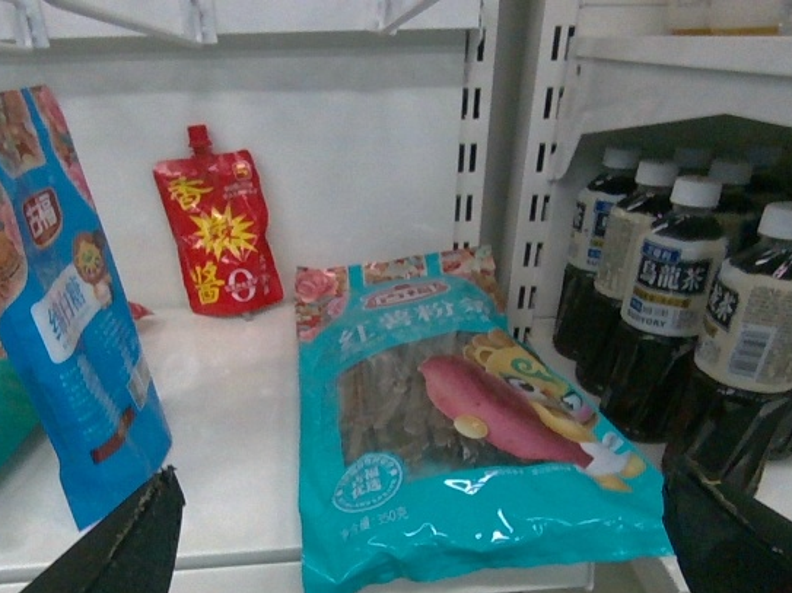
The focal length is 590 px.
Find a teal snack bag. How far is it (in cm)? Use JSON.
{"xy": [455, 423], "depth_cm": 34.7}
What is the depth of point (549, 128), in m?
0.554
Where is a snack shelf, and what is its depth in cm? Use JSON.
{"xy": [238, 423], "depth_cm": 42.8}
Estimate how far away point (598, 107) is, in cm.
46.2
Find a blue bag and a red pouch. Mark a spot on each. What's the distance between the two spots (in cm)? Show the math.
Blue bag: at (63, 306), depth ~ 30.3 cm
Red pouch: at (219, 241), depth ~ 56.0 cm
Offset in the image plane ~ 9.0 cm
Depth offset = 56.0 - 30.3 = 25.7 cm
Straight-line distance = sqrt(offset in the image plane**2 + depth offset**2) = sqrt(9.0**2 + 25.7**2) = 27.2 cm
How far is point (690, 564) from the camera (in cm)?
9.3
